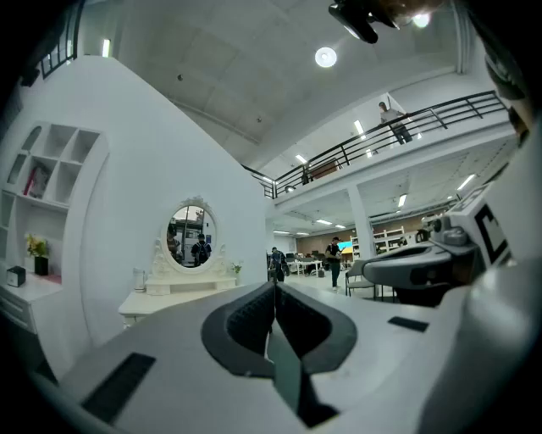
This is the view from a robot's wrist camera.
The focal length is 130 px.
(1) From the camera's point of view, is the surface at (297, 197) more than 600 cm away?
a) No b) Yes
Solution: a
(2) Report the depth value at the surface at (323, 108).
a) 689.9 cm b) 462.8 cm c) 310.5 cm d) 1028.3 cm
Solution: c
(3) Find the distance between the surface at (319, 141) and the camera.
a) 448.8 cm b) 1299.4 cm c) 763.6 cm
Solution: a
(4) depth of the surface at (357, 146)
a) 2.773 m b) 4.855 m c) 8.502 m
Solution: a
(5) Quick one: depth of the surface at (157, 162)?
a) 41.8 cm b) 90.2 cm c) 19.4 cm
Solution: b
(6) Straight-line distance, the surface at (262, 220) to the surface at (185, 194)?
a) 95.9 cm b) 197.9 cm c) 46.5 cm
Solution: a
